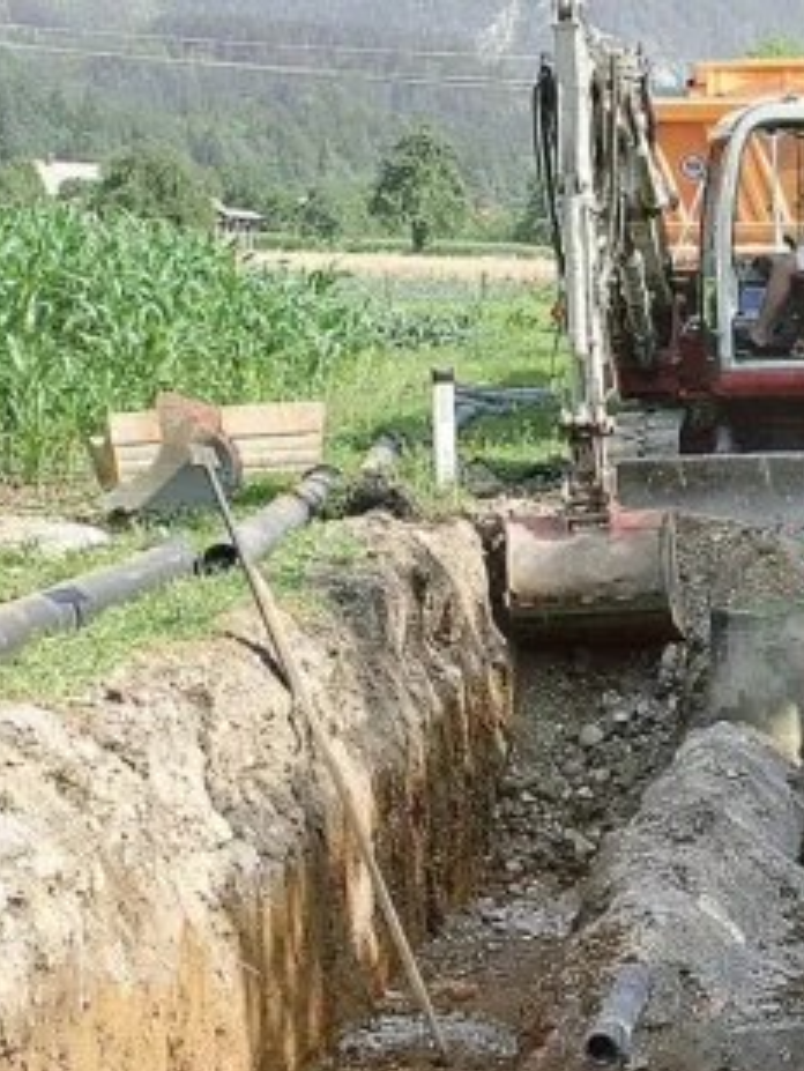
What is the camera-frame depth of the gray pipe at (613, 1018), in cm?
777.7
